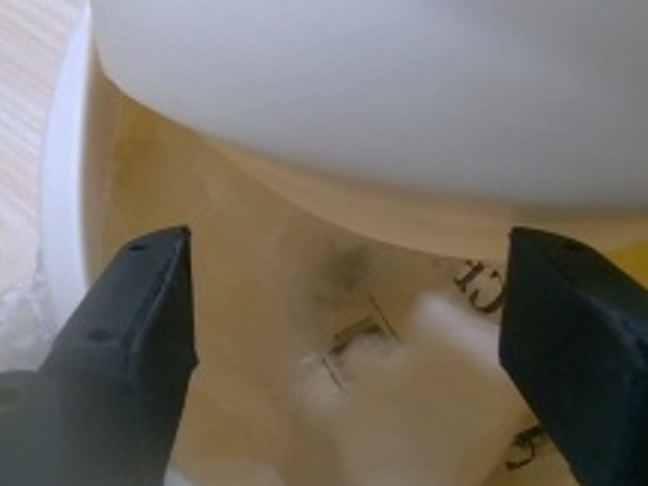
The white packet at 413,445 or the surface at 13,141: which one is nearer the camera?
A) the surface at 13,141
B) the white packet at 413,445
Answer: B
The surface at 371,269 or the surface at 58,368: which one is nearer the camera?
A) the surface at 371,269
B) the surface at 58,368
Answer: B
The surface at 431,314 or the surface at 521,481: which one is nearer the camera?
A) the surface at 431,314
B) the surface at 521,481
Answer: B
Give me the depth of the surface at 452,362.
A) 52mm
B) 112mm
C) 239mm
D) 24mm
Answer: C
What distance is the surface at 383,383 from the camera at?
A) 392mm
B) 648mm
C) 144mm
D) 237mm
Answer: D
